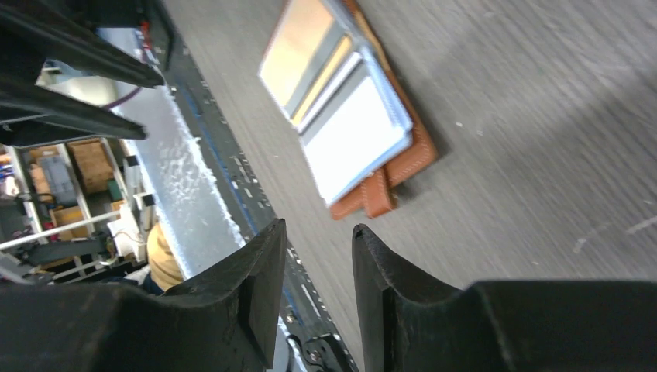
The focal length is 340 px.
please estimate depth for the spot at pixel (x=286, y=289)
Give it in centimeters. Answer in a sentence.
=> From the lens, the spot at pixel (x=286, y=289) is about 39.1 cm away.
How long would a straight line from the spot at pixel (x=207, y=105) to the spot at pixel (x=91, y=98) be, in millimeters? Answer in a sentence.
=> The spot at pixel (x=91, y=98) lies at a distance from the spot at pixel (x=207, y=105) of about 567 mm.
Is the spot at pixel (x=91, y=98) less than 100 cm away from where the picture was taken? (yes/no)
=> Yes
